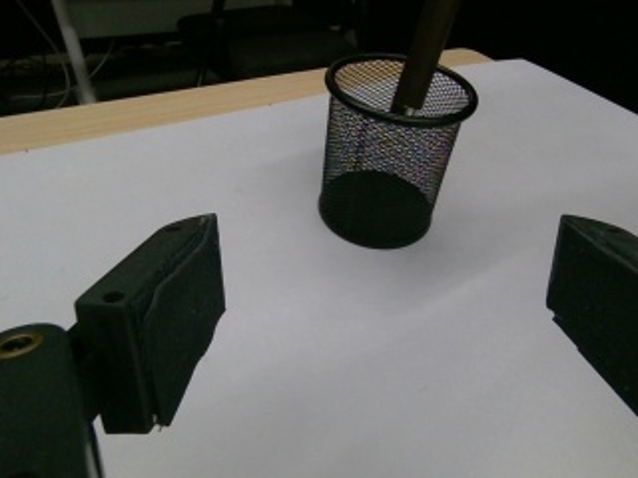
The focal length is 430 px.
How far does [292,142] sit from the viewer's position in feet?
1.225

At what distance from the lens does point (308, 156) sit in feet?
1.182

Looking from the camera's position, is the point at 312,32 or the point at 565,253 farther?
the point at 312,32

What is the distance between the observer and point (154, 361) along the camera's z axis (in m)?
0.073

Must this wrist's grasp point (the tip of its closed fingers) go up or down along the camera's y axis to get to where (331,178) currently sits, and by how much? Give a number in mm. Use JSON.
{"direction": "up", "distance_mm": 45}

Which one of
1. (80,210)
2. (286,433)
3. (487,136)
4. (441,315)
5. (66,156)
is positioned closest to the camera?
(286,433)

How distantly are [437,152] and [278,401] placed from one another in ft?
0.513

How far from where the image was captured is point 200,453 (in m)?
0.189

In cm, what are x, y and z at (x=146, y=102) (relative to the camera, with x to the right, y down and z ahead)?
(-16.8, -13.5, 44.0)

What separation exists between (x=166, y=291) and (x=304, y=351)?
0.526ft

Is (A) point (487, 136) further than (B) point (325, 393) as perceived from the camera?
Yes

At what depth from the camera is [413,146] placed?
0.759 ft

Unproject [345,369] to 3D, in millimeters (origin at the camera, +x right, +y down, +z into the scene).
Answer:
(14, 67, 222)

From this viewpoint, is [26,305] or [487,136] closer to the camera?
[26,305]

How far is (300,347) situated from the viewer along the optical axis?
22.9cm

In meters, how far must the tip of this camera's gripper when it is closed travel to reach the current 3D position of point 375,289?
0.154

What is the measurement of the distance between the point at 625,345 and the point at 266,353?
0.176m

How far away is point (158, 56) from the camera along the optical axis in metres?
1.899

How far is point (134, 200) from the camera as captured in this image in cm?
30.4

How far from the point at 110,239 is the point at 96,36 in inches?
57.46

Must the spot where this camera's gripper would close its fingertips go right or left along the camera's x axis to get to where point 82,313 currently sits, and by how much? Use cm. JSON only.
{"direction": "left", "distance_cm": 5.7}

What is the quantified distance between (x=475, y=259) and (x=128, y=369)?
0.256 meters

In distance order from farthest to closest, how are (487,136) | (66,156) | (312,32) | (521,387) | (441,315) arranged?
(312,32) > (487,136) > (66,156) > (441,315) > (521,387)

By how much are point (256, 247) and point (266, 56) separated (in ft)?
2.864

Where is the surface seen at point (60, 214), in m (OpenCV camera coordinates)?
(-0.164, -0.016, 0.289)

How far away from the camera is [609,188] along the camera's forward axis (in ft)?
1.187

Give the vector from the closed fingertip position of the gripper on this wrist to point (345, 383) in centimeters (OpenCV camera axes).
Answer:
(-0.7, 6.6, 10.5)
